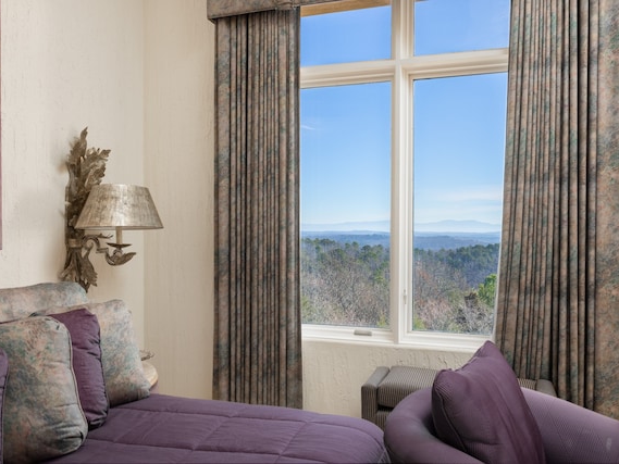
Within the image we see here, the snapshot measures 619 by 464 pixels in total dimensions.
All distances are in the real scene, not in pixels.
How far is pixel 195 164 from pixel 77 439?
2.00 m

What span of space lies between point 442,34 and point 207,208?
1.67m

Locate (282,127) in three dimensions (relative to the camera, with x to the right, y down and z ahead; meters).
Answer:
(-0.15, -0.58, 3.05)

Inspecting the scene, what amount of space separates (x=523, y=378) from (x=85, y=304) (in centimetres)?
204

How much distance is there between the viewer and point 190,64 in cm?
333

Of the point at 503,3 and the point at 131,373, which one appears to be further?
the point at 503,3

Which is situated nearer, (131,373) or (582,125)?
(131,373)

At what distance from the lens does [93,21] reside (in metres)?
2.93

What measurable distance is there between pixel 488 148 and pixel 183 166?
1786 mm

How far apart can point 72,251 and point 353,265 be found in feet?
5.00

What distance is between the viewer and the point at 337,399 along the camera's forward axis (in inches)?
121

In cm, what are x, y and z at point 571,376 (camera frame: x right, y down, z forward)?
(124, 68, 260)

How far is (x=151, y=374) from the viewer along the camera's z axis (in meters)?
2.39

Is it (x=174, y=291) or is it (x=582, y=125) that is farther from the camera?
(x=174, y=291)

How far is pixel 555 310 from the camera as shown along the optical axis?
2.65 m

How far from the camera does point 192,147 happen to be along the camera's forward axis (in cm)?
333

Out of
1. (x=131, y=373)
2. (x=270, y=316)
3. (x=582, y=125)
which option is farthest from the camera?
(x=270, y=316)

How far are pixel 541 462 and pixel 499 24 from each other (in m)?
2.21

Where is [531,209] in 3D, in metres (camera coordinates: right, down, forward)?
(1.08, -0.11, 2.69)

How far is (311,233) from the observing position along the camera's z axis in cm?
327

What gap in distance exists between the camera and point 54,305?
2.03 m

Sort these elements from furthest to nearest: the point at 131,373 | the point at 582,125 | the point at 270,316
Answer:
the point at 270,316
the point at 582,125
the point at 131,373

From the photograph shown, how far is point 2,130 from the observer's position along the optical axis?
91.7 inches
